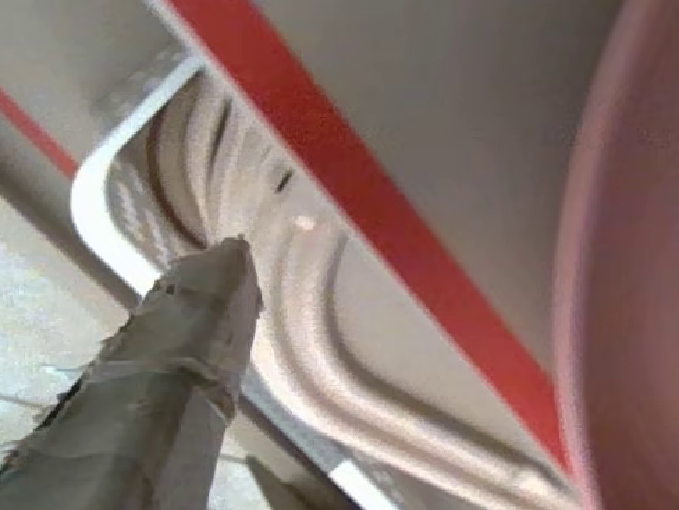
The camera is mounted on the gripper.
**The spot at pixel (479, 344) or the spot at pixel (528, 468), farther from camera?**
the spot at pixel (528, 468)

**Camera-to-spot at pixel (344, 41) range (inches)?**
5.0 inches

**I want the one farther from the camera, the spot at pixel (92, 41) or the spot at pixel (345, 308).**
the spot at pixel (92, 41)

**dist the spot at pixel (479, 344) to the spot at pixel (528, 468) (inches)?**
5.6 inches

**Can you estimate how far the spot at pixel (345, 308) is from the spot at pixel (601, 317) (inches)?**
4.5 inches

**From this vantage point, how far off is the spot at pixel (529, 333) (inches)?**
5.9 inches

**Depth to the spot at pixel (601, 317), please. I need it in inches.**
5.7 inches

